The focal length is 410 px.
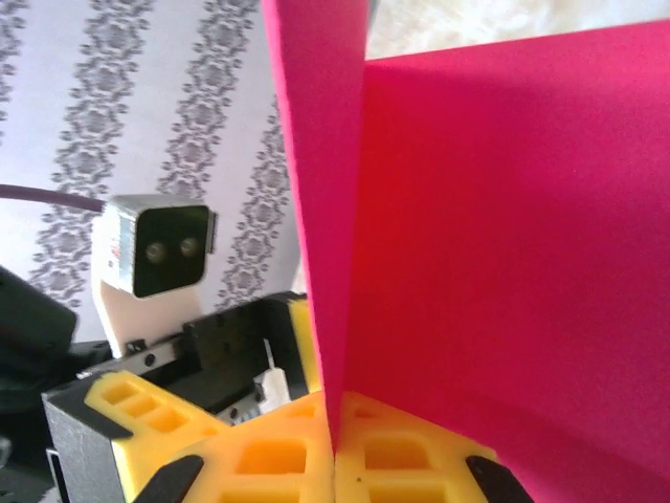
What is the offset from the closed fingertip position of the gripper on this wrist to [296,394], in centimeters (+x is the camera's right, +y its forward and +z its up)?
(-2.1, 12.5, -3.8)

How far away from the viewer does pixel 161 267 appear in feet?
0.568

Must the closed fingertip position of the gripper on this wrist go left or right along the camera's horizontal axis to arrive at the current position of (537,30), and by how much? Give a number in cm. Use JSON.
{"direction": "right", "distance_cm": 14.6}

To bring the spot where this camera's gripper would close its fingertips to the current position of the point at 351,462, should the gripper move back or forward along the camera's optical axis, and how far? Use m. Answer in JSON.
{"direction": "back", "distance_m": 0.031}

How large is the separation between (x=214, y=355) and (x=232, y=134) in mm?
756

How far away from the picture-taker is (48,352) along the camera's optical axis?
0.201m

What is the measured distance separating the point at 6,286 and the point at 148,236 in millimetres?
89

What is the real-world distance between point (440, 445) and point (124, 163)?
0.899 m

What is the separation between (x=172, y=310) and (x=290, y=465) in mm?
141

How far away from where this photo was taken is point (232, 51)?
831 mm

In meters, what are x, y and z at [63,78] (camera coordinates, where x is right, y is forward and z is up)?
(-0.505, 0.755, 0.330)

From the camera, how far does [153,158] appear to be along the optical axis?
833 millimetres

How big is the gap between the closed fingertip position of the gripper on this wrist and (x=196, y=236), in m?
0.120

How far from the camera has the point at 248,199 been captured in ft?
3.017

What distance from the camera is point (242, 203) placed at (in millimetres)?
916

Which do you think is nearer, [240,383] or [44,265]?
[240,383]

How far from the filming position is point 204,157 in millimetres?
864

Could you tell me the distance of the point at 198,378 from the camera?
19.1 centimetres

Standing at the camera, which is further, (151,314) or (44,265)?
(44,265)

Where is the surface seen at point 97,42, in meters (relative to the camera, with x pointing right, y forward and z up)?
(-0.445, 0.763, 0.400)

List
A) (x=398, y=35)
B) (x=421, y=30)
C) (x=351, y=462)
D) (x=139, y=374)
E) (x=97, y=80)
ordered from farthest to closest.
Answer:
(x=97, y=80) → (x=398, y=35) → (x=421, y=30) → (x=139, y=374) → (x=351, y=462)

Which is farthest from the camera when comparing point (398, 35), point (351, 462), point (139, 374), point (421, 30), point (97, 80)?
point (97, 80)

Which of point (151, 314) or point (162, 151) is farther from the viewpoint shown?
point (162, 151)

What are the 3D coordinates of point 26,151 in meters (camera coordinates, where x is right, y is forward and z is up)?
(-0.575, 0.757, 0.194)

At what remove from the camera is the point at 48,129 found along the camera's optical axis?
764 millimetres

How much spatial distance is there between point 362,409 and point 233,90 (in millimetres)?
882
